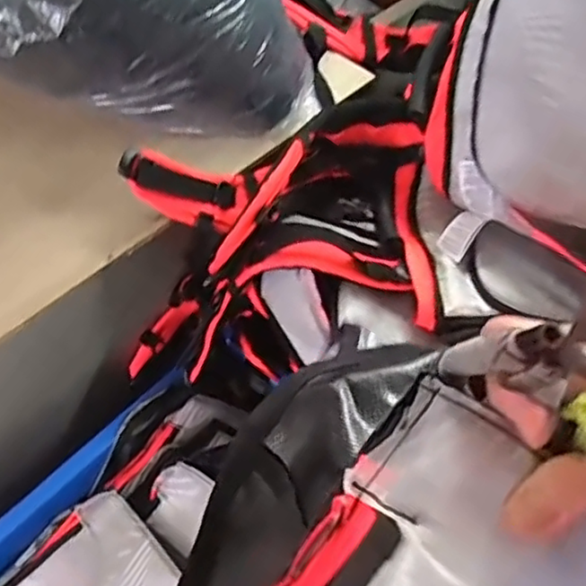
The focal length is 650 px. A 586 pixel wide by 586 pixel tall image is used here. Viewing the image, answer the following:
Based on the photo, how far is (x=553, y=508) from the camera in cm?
24.1

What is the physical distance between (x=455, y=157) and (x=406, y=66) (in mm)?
192

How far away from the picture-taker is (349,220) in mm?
842

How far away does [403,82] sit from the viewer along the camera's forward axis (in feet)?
2.848

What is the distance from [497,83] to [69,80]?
0.465 metres

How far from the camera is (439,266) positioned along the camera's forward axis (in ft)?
2.539

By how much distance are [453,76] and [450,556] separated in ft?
2.066

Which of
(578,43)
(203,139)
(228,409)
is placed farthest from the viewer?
(228,409)

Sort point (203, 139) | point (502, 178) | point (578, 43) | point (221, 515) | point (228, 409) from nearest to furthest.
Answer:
point (221, 515) < point (578, 43) < point (502, 178) < point (203, 139) < point (228, 409)

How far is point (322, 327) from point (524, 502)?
0.512m

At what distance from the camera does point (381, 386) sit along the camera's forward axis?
0.289 metres

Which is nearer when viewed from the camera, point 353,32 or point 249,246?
point 249,246

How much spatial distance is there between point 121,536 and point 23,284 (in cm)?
33.0

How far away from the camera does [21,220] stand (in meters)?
0.738

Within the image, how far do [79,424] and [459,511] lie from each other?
2.678 feet

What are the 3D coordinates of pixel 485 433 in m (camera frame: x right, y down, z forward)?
(0.072, 0.052, 0.251)

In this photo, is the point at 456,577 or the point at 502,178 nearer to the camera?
the point at 456,577

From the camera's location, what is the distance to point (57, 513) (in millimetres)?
876

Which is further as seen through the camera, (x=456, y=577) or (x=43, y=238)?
(x=43, y=238)

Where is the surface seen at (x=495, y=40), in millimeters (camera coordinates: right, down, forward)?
(222, -277, 698)

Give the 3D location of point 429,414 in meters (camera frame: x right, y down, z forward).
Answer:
(0.051, 0.045, 0.251)

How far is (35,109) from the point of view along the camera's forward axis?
79.4 centimetres

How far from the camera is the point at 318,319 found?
0.752m
